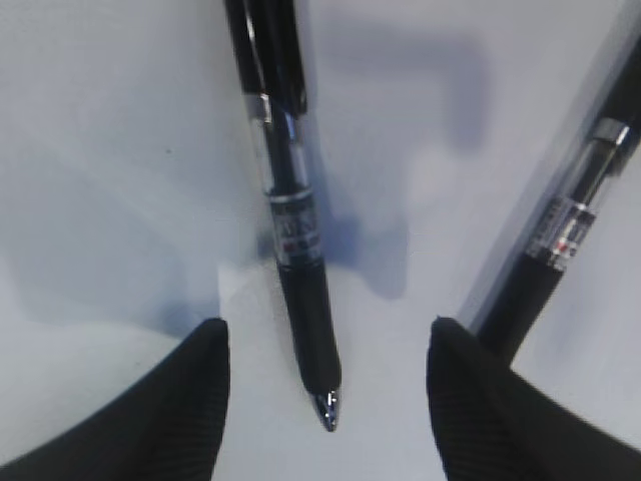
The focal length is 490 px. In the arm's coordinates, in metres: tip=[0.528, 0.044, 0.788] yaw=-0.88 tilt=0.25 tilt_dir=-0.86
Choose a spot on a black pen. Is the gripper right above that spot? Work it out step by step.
Black pen: at (562, 229)
Spot straight below the gripper: (321, 335)
Offset right in the picture ~ 0.070 m
Offset up in the picture ~ 0.022 m
Picture right, in the arm's axes = (cos(yaw), sin(yaw)) = (cos(-0.88), sin(-0.88)) = (0.637, -0.771)
Picture up, in the arm's axes = (-sin(yaw), cos(yaw)) = (0.771, 0.637)
Move = offset right * picture right + offset up * picture up = 0.070 * (0.637, -0.771) + 0.022 * (0.771, 0.637) = (0.062, -0.040) m
Target = tip + move = (0.528, 0.044) + (0.062, -0.040) = (0.590, 0.004) m
Length of the move = sqrt(0.062**2 + (-0.040)**2) = 0.074 m
Lined up (within 0.02 m)? 0.074 >= 0.02, so no
